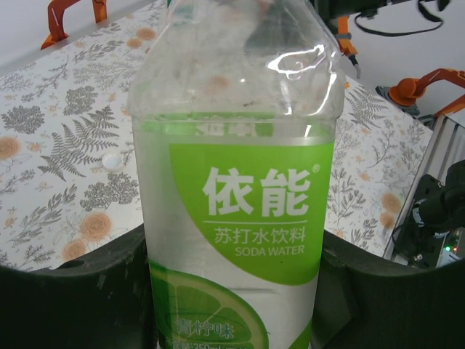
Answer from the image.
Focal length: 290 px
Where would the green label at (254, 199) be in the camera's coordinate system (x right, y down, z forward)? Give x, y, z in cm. (0.6, 0.6, 6.9)
